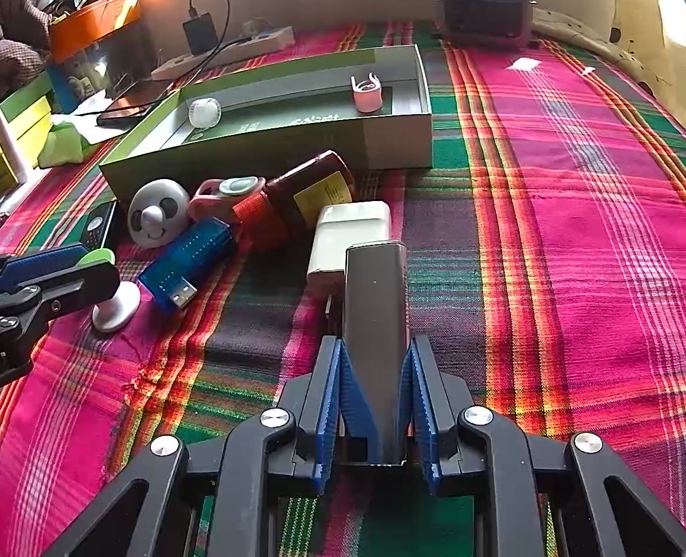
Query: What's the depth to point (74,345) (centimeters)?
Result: 16.5 cm.
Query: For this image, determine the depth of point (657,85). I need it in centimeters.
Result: 31.2 cm.
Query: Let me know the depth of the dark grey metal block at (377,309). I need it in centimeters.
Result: 11.8 cm.
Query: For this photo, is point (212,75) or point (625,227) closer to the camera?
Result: Point (625,227).
